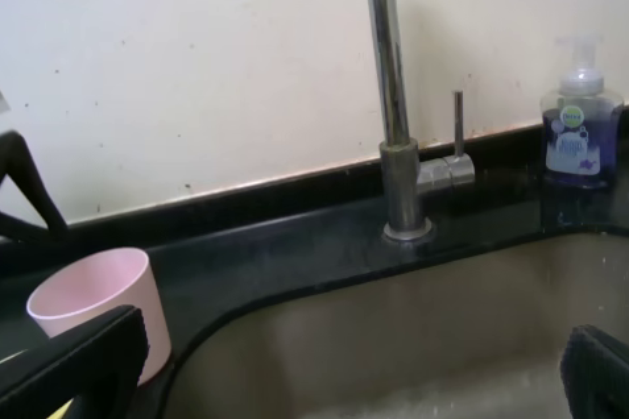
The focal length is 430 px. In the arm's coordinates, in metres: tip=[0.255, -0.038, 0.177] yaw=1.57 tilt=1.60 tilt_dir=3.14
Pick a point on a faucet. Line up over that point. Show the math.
Faucet: pixel (388, 104)
Going straight down, the gripper lands: below the picture
Offset right in the picture ≈ 0.018 m
Offset up in the picture ≈ 0.324 m
Picture right, in the arm's axes = (cos(yaw), sin(yaw)) = (cos(1.57), sin(1.57)) = (0.001, 1.000)
Picture up, in the arm's axes = (-sin(yaw), cos(yaw)) = (-1.000, 0.001)
Move = offset right × picture right + offset up × picture up = 0.018 × (0.001, 1.000) + 0.324 × (-1.000, 0.001) = (-0.324, 0.018) m
Target = tip + move = (0.255, -0.038) + (-0.324, 0.018) = (-0.069, -0.020) m
Length of the move = √((-0.324)² + 0.018²) = 0.324 m
Lined up to begin with (within 0.02 m)? 0.324 ≥ 0.02, so no
